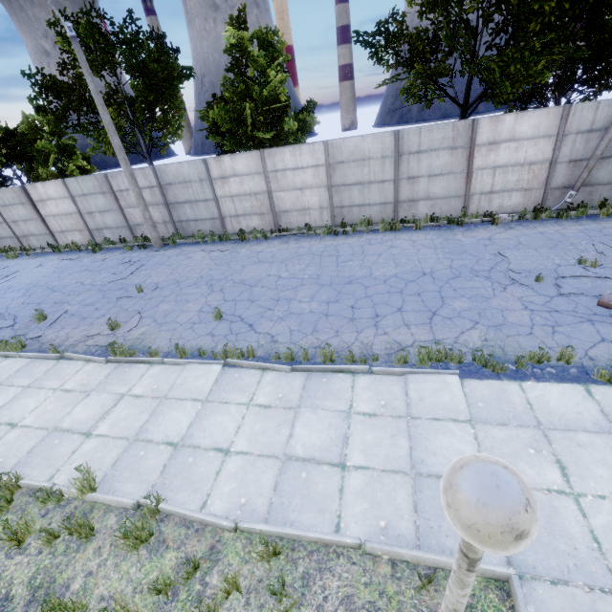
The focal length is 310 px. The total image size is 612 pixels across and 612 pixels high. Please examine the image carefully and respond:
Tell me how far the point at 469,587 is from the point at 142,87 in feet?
70.5

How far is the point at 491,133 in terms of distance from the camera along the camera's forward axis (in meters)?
11.8

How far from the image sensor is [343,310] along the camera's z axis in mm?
8500

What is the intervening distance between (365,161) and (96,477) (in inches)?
532

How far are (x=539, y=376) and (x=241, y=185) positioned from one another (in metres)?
13.7

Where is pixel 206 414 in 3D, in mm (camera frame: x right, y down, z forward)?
(-1968, 2138, 6027)

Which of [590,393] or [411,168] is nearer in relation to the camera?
[590,393]

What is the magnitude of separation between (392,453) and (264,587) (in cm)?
244

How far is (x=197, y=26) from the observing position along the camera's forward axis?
73.3 metres

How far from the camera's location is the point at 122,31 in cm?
1545

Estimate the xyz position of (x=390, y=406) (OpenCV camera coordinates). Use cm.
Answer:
(154, 184, 557)

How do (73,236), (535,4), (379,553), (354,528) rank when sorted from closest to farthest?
(379,553) < (354,528) < (535,4) < (73,236)

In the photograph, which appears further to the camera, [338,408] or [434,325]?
[434,325]

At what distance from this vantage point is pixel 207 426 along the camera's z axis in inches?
228

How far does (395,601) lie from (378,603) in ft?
0.62

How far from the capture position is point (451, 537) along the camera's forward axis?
3.79m

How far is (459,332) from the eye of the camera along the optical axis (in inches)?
277

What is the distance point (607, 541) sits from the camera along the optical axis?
3553 millimetres

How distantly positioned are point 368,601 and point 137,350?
745cm

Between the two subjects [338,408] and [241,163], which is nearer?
[338,408]

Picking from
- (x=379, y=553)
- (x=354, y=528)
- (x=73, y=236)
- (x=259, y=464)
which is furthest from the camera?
(x=73, y=236)

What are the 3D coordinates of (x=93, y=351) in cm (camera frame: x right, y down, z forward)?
(-594, 127, 854)

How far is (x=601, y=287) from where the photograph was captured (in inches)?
301
